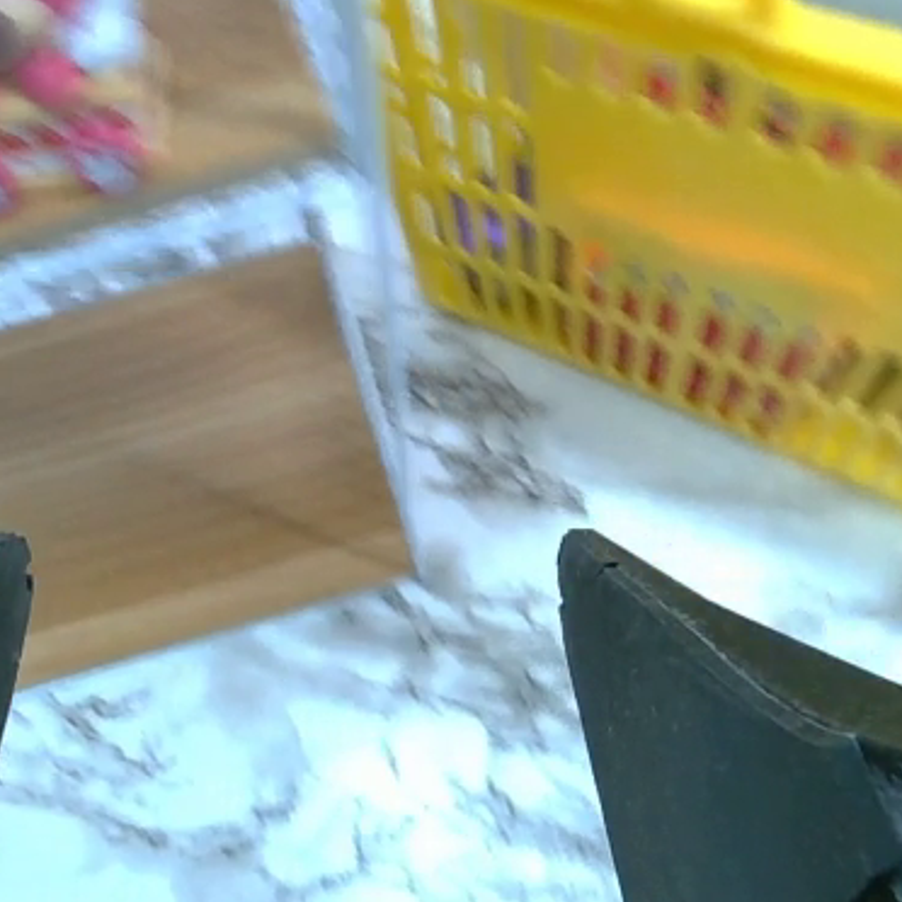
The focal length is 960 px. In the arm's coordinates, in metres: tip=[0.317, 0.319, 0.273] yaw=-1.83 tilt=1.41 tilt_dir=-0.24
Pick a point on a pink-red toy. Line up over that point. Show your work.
Pink-red toy: at (13, 64)
Where the gripper would land: (408, 822)
Offset right in the image ≈ -0.048 m
Offset up in the image ≈ 0.088 m
Image right, in the arm's axes = (cos(yaw), sin(yaw)) = (cos(-1.83), sin(-1.83)) = (-0.256, -0.967)
Image up, in the arm's axes = (-sin(yaw), cos(yaw)) = (0.967, -0.256)
Move = offset right × image right + offset up × image up = -0.048 × (-0.256, -0.967) + 0.088 × (0.967, -0.256) = (0.097, 0.024) m
Target = tip + move = (0.317, 0.319) + (0.097, 0.024) = (0.414, 0.343) m
Distance to move = √(0.097² + 0.024²) = 0.100 m
Lined up before moving (within 0.02 m)? 0.100 ≥ 0.02, so no
